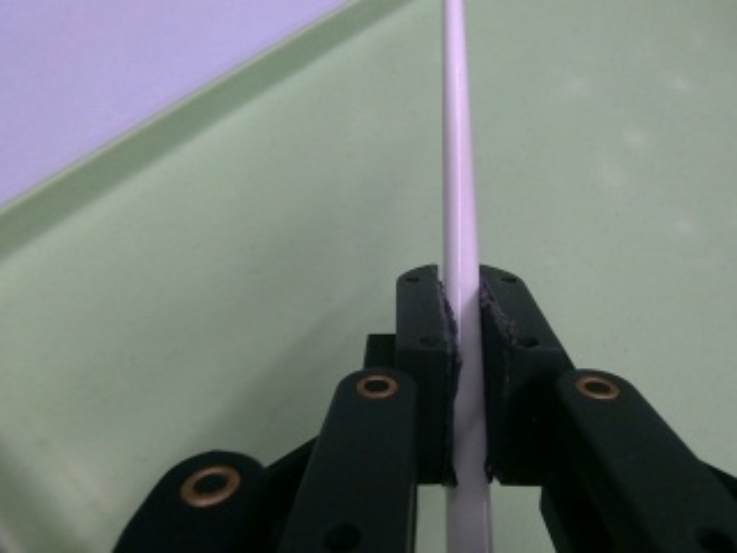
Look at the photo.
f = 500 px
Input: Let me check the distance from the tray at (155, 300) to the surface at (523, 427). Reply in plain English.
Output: approx 12.2 cm
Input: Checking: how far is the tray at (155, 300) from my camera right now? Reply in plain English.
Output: Close to 15.7 cm.
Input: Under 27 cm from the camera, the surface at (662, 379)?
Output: Yes
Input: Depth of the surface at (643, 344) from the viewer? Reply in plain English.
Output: 15.4 cm.
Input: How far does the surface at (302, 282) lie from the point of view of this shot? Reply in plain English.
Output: Estimated at 16.1 cm.
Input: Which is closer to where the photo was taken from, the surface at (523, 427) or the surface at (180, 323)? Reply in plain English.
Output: It's the surface at (523, 427).
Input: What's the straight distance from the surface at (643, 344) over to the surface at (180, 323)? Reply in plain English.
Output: Around 14.5 cm, point to point.
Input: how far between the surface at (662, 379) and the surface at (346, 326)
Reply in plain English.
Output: Around 10.0 cm.
